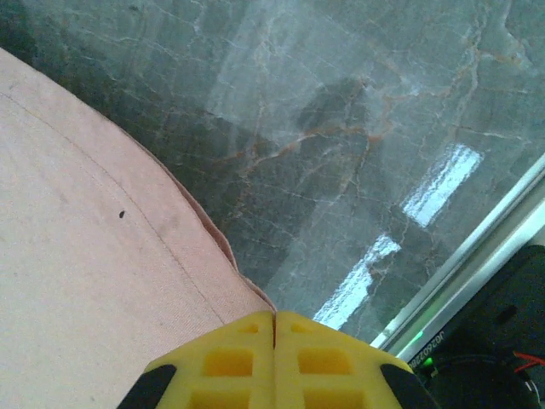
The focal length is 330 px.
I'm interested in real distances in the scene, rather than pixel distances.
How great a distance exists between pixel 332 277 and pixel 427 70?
0.438 ft

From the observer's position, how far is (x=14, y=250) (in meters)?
0.23

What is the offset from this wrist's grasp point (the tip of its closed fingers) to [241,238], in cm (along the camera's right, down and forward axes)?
(-2.3, -1.1, 12.8)

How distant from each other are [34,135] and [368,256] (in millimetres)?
215

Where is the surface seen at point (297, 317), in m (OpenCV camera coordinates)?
(0.006, 0.030, 0.085)

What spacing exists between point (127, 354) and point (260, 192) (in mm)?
141

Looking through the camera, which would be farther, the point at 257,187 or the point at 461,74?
the point at 257,187

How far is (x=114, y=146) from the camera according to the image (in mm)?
181

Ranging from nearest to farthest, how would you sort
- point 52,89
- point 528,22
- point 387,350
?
point 528,22
point 52,89
point 387,350

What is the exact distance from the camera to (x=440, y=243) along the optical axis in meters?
0.20

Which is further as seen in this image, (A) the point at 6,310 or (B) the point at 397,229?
(A) the point at 6,310

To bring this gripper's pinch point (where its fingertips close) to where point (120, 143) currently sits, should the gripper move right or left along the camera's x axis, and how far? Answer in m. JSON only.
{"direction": "left", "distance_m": 0.085}

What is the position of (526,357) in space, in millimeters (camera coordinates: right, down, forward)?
(156, 97, 206)

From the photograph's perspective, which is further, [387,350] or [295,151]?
[387,350]

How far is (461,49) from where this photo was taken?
169 millimetres

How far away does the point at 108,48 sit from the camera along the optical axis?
202 mm

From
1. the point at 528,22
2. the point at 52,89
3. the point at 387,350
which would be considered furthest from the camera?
the point at 387,350

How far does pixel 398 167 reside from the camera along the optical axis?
19.1 cm

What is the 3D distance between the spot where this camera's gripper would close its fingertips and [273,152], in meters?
0.13

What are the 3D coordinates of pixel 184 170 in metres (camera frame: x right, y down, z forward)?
(-0.059, -0.020, 0.215)

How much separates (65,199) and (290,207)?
142mm

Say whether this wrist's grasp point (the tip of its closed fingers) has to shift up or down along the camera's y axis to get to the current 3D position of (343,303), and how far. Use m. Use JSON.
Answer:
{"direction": "down", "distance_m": 0.033}

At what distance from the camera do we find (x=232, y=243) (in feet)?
0.74

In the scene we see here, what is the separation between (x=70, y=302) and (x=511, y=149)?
0.29 meters

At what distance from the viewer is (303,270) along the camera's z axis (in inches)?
8.66

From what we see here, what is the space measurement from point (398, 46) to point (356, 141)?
0.05 m

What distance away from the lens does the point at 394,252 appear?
0.20m
